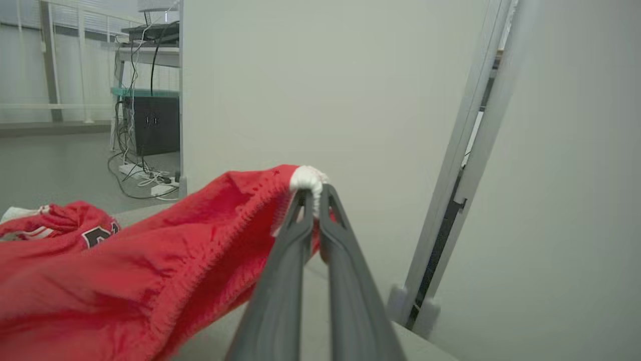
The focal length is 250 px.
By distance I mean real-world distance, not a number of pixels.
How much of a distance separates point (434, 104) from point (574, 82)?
22.2cm

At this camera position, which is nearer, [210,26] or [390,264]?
[390,264]

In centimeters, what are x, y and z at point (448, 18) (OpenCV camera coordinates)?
(25.0, -30.6, 46.7)

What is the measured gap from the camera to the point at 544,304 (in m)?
0.46

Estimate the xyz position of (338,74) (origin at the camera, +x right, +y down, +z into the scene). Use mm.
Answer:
(46, -254, 610)

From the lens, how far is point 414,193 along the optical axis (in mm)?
564

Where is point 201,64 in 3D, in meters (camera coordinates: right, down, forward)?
(-0.430, -0.412, 0.892)

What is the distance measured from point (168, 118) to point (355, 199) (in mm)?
1650

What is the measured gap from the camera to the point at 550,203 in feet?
1.45

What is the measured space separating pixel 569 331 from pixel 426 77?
1.874ft

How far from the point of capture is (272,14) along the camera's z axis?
0.68m

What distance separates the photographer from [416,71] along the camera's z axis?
515mm

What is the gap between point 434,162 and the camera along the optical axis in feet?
1.74

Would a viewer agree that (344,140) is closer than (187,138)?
Yes

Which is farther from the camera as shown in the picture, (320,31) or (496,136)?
(320,31)

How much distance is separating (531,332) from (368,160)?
0.49 m

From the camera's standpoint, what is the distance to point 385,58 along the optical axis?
543 mm

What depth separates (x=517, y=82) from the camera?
1.438 feet

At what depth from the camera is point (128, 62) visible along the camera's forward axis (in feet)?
4.61

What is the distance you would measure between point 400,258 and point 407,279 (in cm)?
5.5

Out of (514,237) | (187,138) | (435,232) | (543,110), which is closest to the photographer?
(543,110)

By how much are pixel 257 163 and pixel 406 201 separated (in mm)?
485

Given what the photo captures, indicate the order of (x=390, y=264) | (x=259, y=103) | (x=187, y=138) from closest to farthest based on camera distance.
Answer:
1. (x=390, y=264)
2. (x=259, y=103)
3. (x=187, y=138)
